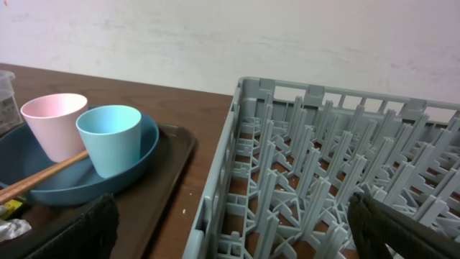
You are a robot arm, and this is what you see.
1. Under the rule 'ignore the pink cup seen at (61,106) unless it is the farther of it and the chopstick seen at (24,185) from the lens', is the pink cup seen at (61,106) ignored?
no
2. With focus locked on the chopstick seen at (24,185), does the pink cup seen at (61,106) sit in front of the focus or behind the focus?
behind the focus
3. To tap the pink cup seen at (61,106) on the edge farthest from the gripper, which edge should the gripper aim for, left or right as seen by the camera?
left
